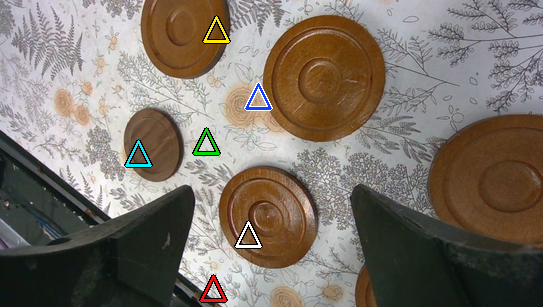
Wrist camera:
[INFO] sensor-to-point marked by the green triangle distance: 0.314 metres
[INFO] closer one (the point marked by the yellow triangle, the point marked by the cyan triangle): the point marked by the yellow triangle
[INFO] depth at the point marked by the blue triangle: 0.282 metres
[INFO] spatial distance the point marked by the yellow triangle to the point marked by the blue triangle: 0.080 metres
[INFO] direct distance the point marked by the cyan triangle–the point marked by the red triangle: 0.193 metres
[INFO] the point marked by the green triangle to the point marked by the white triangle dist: 0.114 metres
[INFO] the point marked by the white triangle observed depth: 0.301 metres
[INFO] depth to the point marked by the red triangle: 0.343 metres
